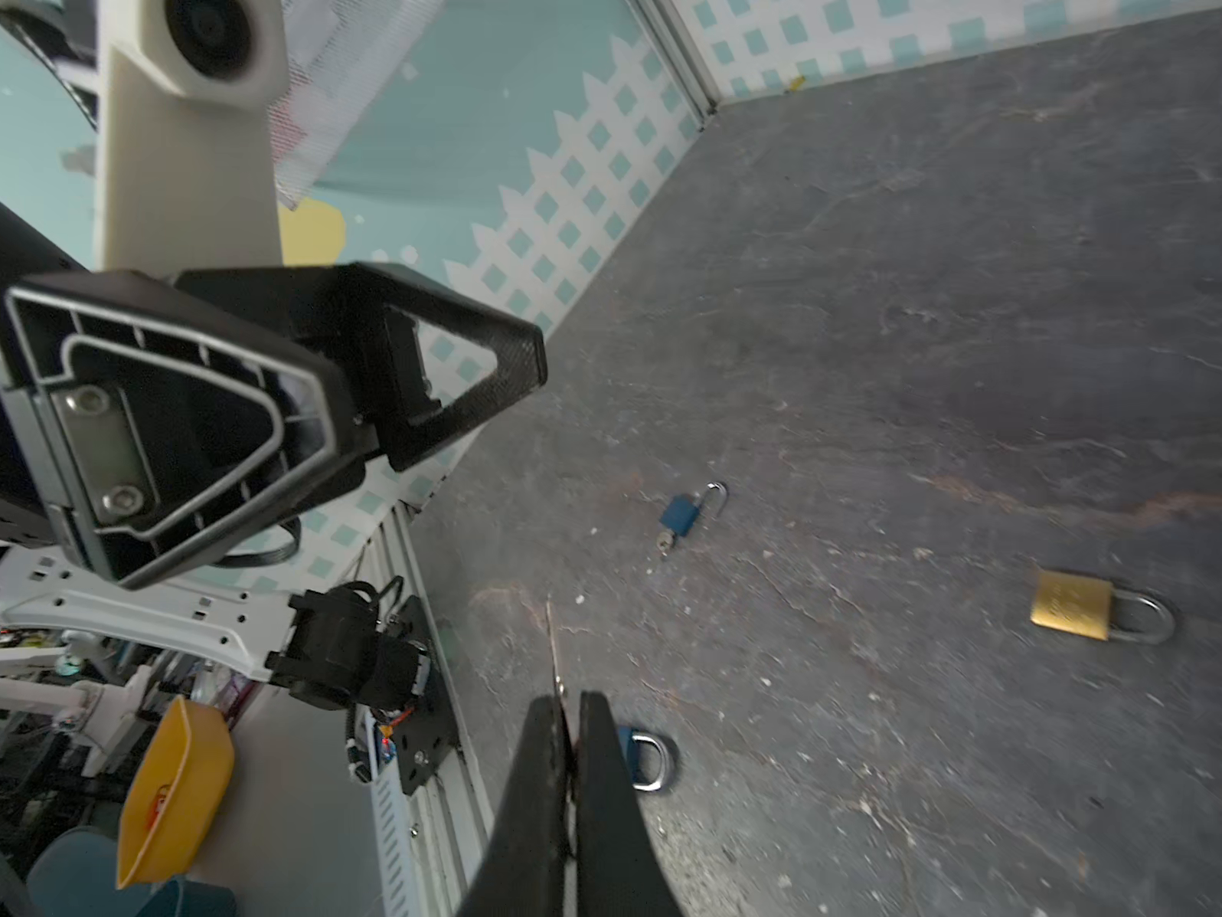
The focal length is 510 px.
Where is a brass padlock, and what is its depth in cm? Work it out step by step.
Pixel: (1075, 601)
Edges: (1098, 639), (1111, 583)
Span in pixels = sqrt((1111 - 1098)^2 + (639 - 583)^2) = 57 px
Physical span: about 2.4 cm
Distance from the camera = focal length * physical span / span in pixels = 510 * 2.4 / 57 = 21.5 cm
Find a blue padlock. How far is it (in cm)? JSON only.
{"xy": [677, 519], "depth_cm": 40.5}
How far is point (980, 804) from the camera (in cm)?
22.6
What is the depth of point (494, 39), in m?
0.638
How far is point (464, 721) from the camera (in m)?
0.466
